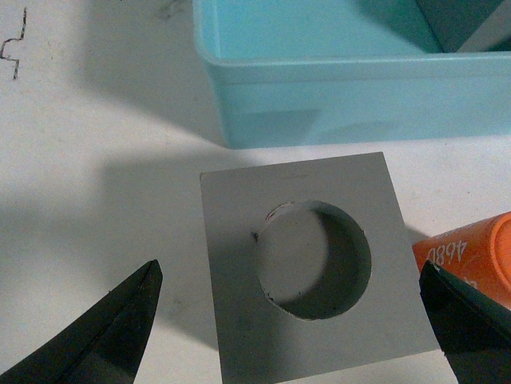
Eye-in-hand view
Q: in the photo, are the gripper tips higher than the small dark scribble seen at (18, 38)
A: no
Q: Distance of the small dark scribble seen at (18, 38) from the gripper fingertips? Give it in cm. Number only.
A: 29.4
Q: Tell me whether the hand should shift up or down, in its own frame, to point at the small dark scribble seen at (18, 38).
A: up
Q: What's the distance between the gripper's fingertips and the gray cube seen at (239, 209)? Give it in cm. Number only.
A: 4.3
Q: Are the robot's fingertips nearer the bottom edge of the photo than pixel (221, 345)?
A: no
